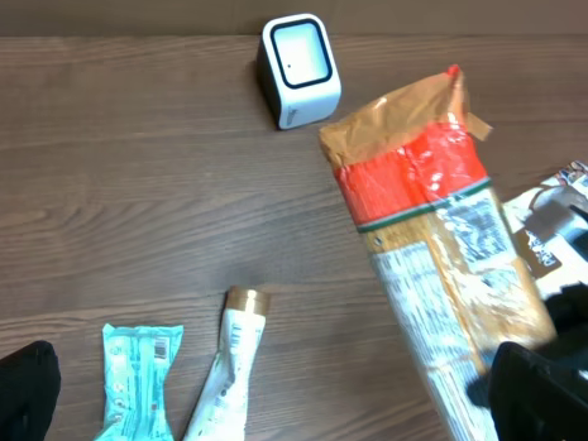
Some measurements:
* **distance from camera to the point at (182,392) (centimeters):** 44.9
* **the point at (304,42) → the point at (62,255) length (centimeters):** 39.9
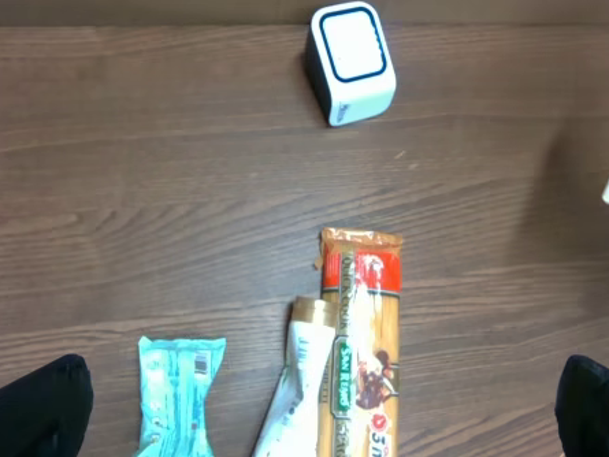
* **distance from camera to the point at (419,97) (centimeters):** 61.5
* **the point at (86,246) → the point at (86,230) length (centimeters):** 1.9
